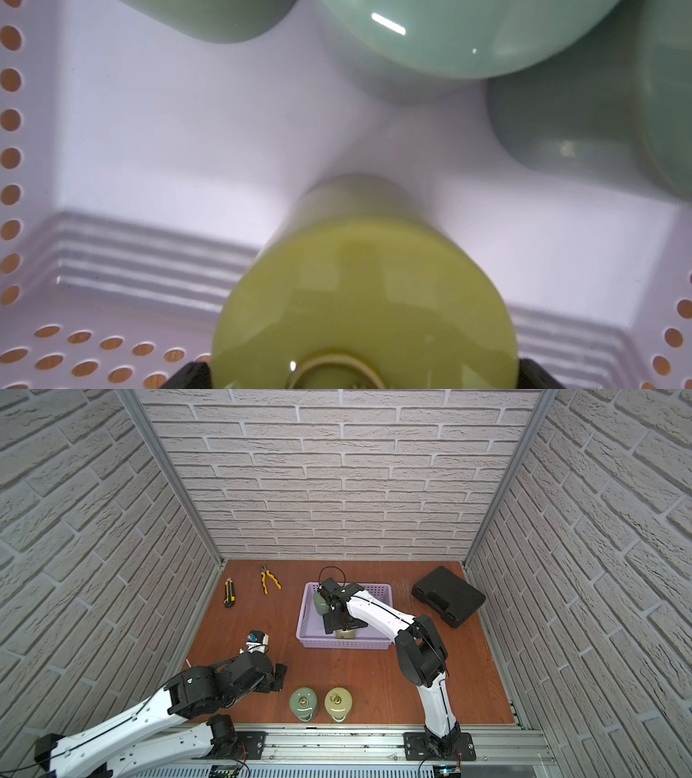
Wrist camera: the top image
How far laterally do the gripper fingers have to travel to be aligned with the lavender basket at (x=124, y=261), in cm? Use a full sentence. Taken left-right from the claw, the lavender basket at (x=124, y=261) is located 12.3 centimeters to the left.
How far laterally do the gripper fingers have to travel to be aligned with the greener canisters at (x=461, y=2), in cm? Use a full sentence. Taken left-right from the claw, the greener canisters at (x=461, y=2) is located 1.8 centimeters to the right.
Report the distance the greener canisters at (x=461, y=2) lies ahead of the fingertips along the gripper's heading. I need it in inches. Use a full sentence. Measured along the approach axis, the fingertips are short of the greener canisters at (x=461, y=2) by 0.3 inches.
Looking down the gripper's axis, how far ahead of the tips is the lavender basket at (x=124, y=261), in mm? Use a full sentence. Moving straight along its axis, the tool tip reaches the level of the lavender basket at (x=124, y=261) after 67 millimeters.
